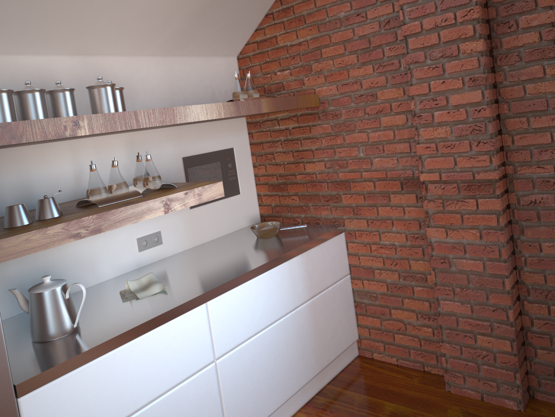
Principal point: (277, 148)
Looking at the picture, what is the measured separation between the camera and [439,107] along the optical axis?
241cm

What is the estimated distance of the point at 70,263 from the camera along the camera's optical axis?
7.92 feet

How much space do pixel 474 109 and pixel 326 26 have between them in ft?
3.46

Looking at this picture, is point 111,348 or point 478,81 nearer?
point 111,348

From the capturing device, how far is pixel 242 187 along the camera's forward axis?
3376 mm

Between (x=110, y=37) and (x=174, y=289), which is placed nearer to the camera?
(x=174, y=289)

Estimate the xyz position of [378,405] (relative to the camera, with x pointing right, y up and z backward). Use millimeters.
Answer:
(542, -1375, -2557)

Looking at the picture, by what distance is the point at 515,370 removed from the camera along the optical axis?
2.35 meters

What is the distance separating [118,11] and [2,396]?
1.74 m

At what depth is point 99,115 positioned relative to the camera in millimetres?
1878

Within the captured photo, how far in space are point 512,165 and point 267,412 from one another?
173 centimetres

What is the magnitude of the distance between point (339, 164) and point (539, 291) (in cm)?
126

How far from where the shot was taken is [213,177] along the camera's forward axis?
10.4ft

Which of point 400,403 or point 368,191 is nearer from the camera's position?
point 400,403

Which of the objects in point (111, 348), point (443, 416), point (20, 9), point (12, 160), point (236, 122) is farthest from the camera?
point (236, 122)

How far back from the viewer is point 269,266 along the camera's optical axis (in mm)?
2476

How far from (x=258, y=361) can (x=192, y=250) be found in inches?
32.5

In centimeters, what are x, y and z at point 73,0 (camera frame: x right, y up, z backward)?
(-95, 69, -222)

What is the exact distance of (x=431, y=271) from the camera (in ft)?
8.90

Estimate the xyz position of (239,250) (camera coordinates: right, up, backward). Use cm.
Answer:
(-22, -59, -279)

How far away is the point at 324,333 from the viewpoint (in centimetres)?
281

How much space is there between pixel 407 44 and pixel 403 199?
2.88 feet

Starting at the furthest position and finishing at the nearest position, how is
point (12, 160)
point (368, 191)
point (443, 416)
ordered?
point (368, 191), point (443, 416), point (12, 160)
